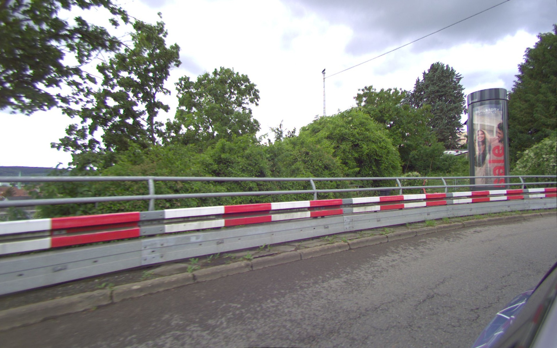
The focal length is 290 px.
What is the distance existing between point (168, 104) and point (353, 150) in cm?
1003

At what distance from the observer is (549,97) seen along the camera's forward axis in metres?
21.1

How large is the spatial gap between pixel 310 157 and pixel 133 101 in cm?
904

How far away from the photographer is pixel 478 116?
12667 mm

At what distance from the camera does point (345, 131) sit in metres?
15.0

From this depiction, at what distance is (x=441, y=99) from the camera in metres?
42.4

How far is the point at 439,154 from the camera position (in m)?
35.4

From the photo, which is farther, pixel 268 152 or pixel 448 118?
pixel 448 118

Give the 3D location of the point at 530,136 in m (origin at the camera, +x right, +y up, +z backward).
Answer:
(19.05, 2.49, -21.45)

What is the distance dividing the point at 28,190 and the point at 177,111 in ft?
54.6

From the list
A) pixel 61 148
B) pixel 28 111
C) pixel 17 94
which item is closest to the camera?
pixel 17 94

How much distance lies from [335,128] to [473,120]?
6.21 m

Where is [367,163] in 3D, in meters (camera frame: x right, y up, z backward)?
(4.99, 0.35, -15.51)

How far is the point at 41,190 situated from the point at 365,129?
1433 cm

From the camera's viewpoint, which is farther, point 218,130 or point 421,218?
point 218,130

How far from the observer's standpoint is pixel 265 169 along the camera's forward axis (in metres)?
8.35

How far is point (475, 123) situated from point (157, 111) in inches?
594

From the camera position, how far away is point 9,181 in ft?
10.1

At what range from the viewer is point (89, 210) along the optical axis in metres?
5.43

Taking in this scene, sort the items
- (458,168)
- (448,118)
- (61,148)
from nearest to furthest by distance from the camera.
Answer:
(61,148), (458,168), (448,118)

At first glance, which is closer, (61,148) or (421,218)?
(421,218)

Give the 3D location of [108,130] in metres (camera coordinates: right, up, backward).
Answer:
(-7.79, 1.83, -13.48)

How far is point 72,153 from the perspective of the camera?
1130 cm
